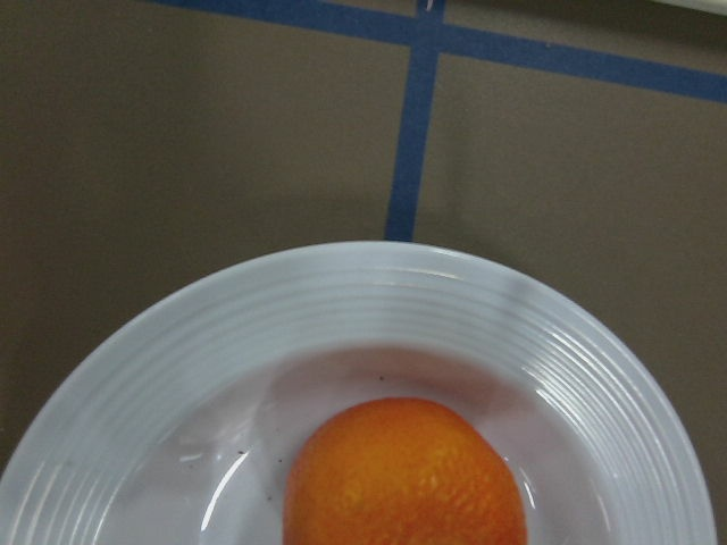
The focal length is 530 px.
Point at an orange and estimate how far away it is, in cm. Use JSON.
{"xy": [394, 471], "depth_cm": 13.9}
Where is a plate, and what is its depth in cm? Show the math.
Location: (167, 442)
Edge pixels: (56, 393), (662, 393)
Span in the image = 662 - 56 = 606 px
Real span ≈ 17.5 cm
Depth = focal length × real span / span in the image = 530 × 17.5 / 606 = 15.3 cm
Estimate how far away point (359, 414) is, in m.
0.156
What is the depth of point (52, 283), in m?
0.170
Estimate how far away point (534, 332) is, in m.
0.160
